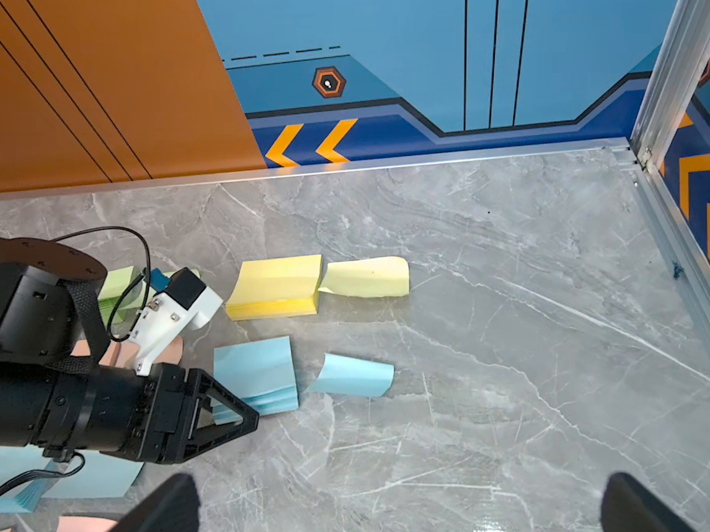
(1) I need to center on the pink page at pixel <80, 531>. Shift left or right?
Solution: Left, no doubt.
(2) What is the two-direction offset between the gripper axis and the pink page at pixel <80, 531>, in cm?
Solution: The gripper should go 29.0 cm to the left and 28.5 cm down.
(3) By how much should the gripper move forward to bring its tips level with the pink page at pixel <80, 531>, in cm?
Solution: About 16.8 cm, forward only.
